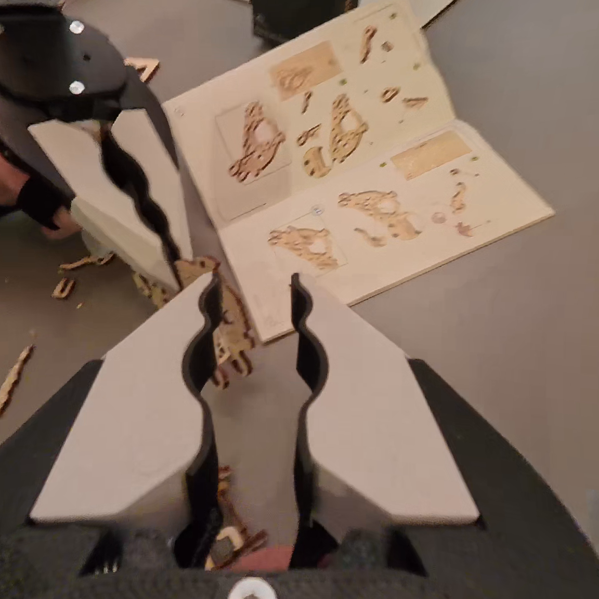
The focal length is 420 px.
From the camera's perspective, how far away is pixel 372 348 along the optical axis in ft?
0.326

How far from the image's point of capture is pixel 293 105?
0.878ft

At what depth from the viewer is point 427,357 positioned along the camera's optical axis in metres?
0.208

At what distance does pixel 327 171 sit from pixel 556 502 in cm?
23.4

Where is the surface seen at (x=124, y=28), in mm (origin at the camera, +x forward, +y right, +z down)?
(423, -182, -277)

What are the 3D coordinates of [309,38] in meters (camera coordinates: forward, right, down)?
(0.269, 0.004, -0.162)

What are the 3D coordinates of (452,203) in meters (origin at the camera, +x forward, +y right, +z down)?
(0.247, 0.083, -0.053)

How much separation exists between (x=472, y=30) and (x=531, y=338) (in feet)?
0.777

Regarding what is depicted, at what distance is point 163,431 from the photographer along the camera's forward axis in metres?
0.073

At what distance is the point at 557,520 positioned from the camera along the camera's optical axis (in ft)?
0.216

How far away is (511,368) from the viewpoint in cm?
20.0

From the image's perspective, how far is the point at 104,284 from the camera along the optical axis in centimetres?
26.3

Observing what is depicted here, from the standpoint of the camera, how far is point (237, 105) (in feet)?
0.869

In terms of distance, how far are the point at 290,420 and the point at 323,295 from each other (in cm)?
10.2

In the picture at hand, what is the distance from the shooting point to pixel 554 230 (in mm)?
230

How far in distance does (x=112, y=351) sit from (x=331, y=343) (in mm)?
51
